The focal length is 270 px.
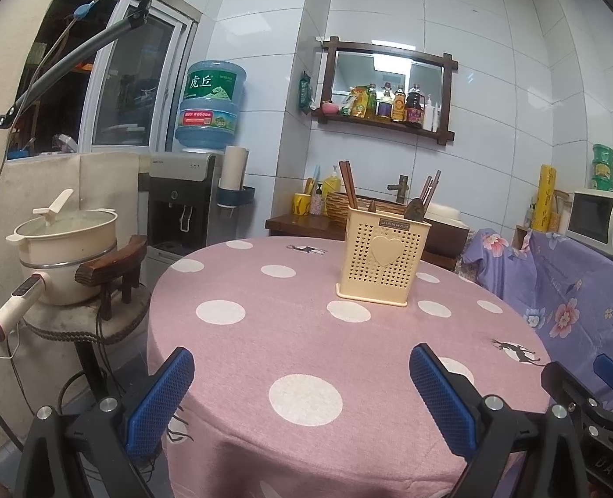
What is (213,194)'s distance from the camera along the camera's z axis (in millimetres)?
963

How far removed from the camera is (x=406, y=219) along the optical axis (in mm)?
417

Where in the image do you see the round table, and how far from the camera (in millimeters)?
(257,336), 314 millimeters

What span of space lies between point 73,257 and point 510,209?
72.29 inches

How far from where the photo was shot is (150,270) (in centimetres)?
106.6

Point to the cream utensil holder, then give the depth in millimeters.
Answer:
(382, 259), 438 millimeters

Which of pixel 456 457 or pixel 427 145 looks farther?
pixel 427 145

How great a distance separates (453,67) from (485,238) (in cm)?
99.8

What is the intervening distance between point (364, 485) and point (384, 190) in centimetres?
140.3

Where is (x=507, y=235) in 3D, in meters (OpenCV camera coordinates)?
(1.158, -0.104, 1.238)

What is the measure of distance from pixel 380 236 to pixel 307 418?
306 mm

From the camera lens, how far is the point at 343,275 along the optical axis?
455 mm

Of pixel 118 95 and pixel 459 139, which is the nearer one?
pixel 118 95

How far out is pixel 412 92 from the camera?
1145 mm

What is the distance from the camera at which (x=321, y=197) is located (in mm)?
1360

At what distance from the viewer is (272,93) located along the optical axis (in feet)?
3.436

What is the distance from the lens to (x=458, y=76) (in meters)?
1.113

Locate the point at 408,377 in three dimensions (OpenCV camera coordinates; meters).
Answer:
(0.119, 0.145, 0.267)
